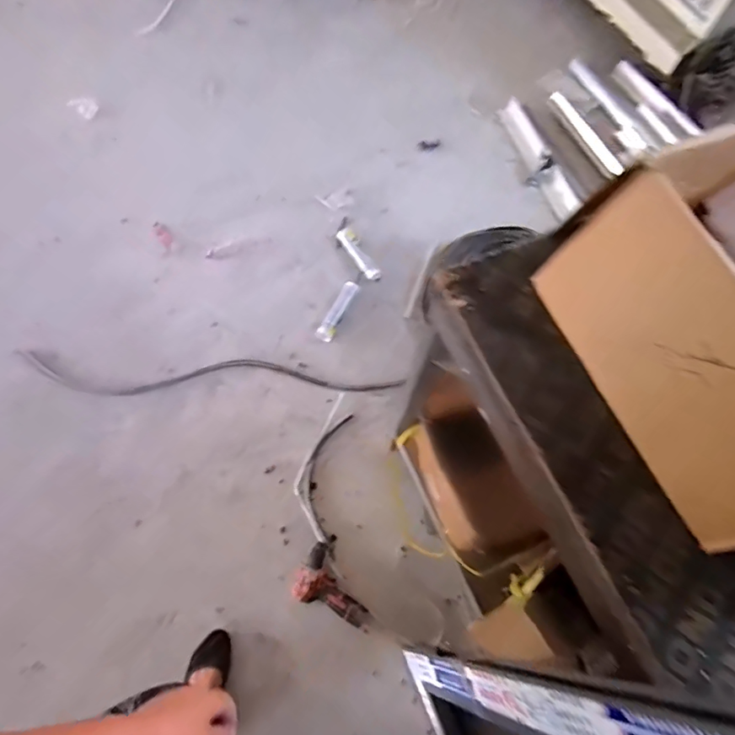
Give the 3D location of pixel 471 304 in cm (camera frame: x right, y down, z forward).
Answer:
(15.3, -9.3, 71.5)

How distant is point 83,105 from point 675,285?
7.288 ft

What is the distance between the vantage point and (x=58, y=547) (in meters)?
1.242

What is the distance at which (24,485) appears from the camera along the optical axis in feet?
4.403

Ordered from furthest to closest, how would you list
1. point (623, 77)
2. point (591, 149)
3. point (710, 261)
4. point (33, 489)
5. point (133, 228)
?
point (623, 77), point (591, 149), point (133, 228), point (33, 489), point (710, 261)

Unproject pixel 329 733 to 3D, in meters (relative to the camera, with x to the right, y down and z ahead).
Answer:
(-0.092, 0.901, 1.195)

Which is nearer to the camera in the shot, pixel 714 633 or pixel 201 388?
pixel 714 633

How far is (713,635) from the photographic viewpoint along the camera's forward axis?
553mm

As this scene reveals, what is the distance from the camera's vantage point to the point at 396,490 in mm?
1410

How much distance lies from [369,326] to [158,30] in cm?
172.0

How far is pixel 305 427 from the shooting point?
144.8 centimetres

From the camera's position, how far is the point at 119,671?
3.811 feet

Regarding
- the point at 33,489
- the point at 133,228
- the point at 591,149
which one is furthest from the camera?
the point at 591,149

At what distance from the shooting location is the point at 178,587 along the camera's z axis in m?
1.255

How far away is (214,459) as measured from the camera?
137.7 cm

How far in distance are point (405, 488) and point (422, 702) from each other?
52.2cm

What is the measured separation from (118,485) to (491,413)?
3.587ft

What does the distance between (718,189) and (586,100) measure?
5.648 feet

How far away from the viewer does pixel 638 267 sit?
23.45 inches

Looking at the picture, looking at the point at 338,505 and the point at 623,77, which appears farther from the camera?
the point at 623,77

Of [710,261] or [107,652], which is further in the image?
[107,652]

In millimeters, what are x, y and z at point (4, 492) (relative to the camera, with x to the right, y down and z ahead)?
(-993, 342, 1328)

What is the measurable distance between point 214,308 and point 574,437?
1.281 metres
